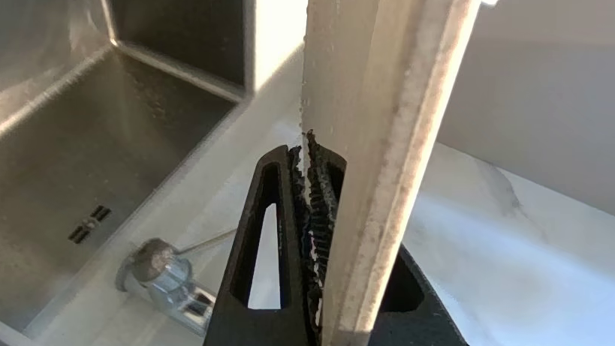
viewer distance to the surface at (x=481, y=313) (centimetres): 58.9
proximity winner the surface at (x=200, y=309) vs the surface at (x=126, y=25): surface at (x=200, y=309)
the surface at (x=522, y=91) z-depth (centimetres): 64.6
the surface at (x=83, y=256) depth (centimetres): 46.0
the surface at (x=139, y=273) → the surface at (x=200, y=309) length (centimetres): 7.1
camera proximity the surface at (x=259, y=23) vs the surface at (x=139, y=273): surface at (x=139, y=273)
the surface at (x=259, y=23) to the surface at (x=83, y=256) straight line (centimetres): 31.3
